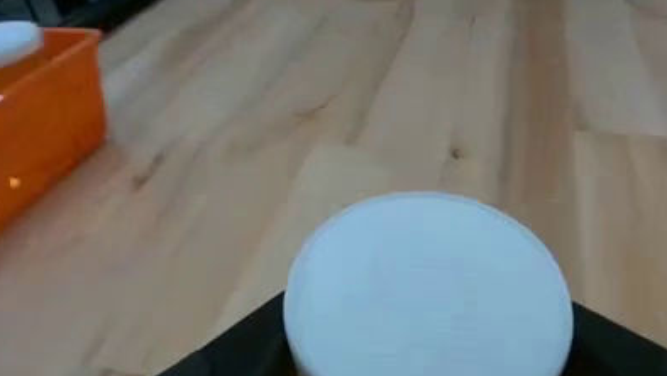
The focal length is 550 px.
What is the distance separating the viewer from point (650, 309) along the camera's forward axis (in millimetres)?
182

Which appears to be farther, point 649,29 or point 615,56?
point 649,29

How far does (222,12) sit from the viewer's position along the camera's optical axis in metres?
0.479

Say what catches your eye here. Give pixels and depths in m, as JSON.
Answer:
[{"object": "white cap", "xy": [430, 327], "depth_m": 0.075}]

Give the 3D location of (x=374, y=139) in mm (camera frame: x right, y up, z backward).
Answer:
(22, 25, -292)

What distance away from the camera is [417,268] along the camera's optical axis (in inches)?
3.25

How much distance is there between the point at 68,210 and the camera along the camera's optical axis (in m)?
0.273

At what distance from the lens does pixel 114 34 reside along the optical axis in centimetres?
46.5

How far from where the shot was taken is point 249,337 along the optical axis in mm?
81

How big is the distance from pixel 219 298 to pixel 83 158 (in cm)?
14.7

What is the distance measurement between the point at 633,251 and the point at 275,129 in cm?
19.3

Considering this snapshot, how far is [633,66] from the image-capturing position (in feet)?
1.057

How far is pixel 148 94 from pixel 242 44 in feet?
0.280

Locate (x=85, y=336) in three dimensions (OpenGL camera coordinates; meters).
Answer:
(-0.092, -0.055, -0.207)

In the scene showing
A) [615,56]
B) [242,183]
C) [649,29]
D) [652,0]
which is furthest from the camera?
[652,0]

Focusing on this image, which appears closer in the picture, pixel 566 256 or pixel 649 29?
pixel 566 256

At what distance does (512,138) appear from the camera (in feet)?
0.912

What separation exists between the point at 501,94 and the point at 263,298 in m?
0.189
